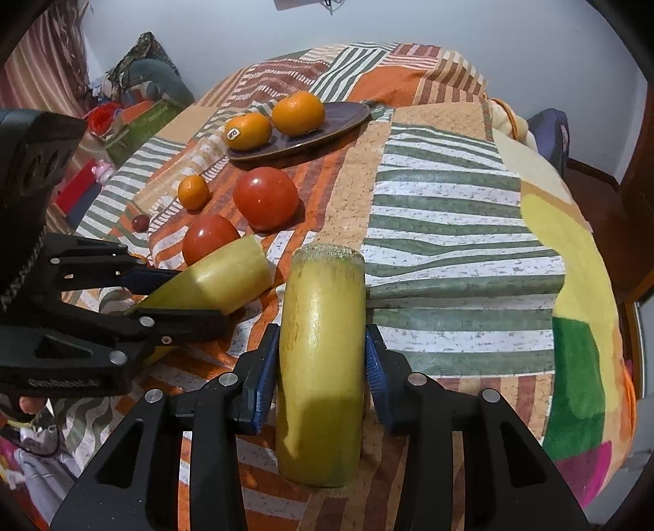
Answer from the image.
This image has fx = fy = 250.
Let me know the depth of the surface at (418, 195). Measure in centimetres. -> approximately 17.9 centimetres
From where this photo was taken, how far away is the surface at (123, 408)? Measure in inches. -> approximately 3.9 inches
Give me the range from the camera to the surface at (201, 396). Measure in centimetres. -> approximately 6.4 centimetres
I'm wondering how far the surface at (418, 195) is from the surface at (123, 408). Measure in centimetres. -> approximately 25.0 centimetres
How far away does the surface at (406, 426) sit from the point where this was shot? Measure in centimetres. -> approximately 5.9 centimetres
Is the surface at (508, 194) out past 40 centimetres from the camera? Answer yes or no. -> no
